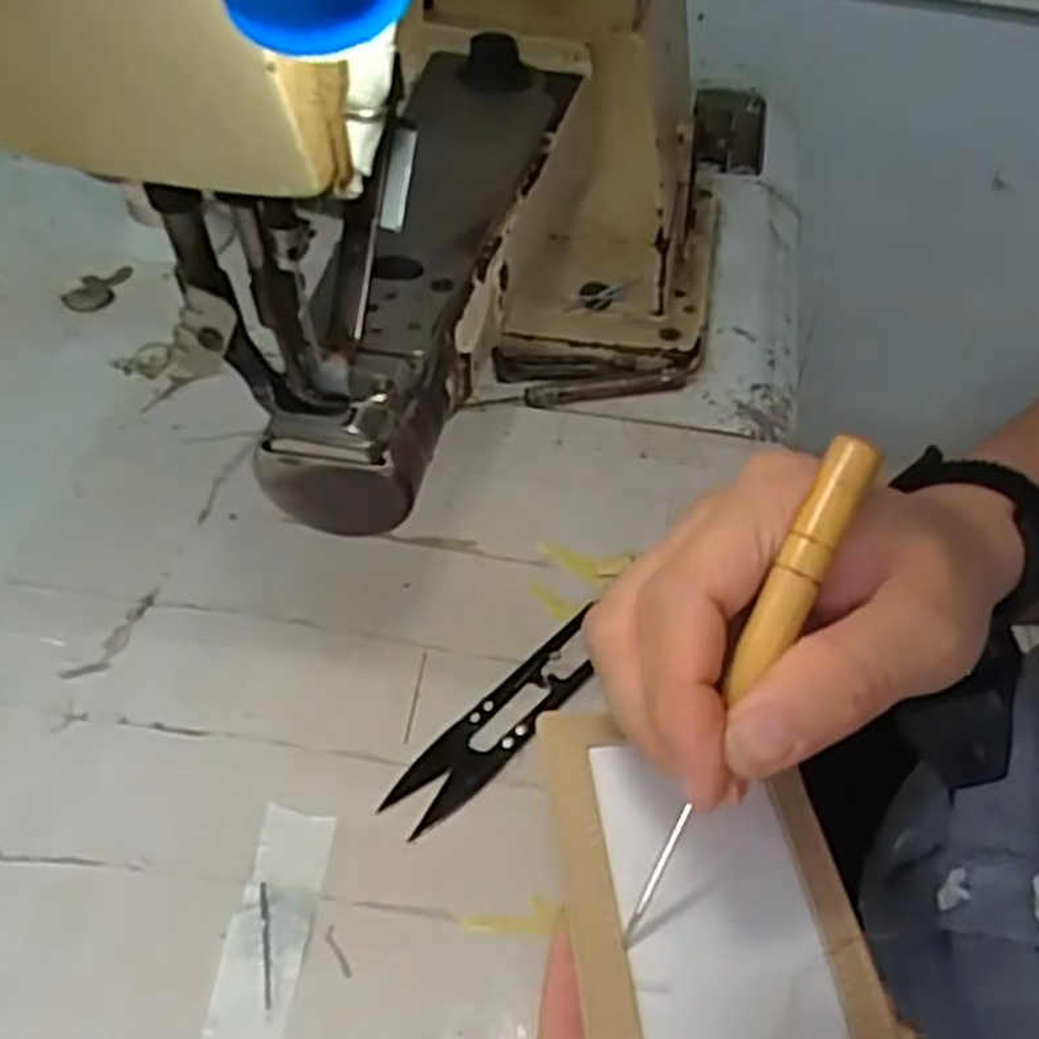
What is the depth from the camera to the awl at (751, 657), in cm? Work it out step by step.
Edge pixels: (864, 439), (623, 940)
Actual span parallel to the image plane: about 12.3 cm
Span in pixels = sqrt((864 - 623)^2 + (940 - 439)^2) = 556 px
Focal length: about 930 px
Depth = focal length * actual span / span in pixels = 930 * 12.3 / 556 = 20.6 cm
